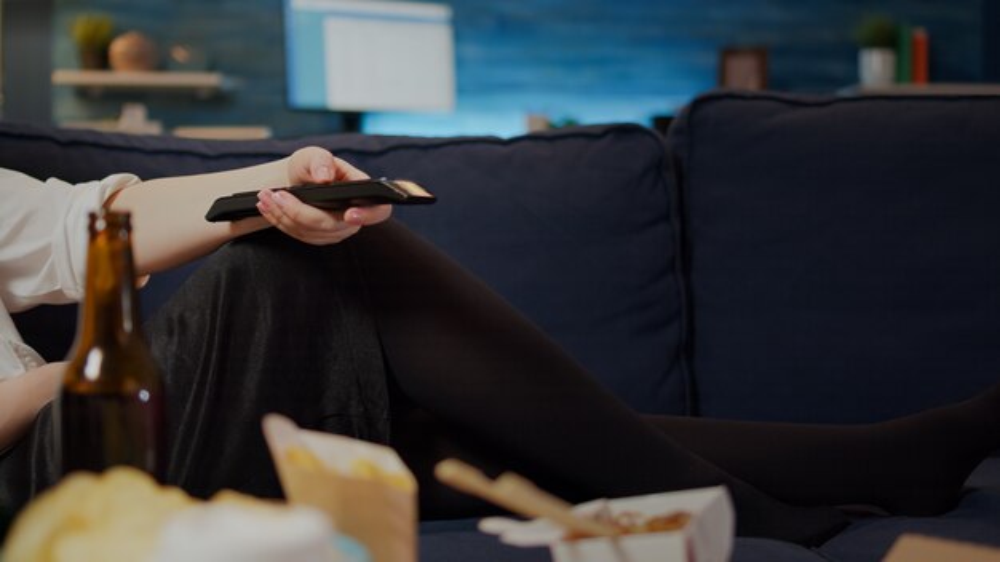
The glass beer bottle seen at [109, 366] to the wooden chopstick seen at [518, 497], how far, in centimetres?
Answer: 29.0 cm
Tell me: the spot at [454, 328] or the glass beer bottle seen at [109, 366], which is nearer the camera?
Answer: the glass beer bottle seen at [109, 366]
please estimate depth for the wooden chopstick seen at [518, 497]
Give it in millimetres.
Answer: 1094 mm
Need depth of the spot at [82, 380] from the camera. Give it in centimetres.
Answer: 119.1 cm
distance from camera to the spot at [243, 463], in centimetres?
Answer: 173.7 cm
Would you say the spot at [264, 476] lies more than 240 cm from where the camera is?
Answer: no
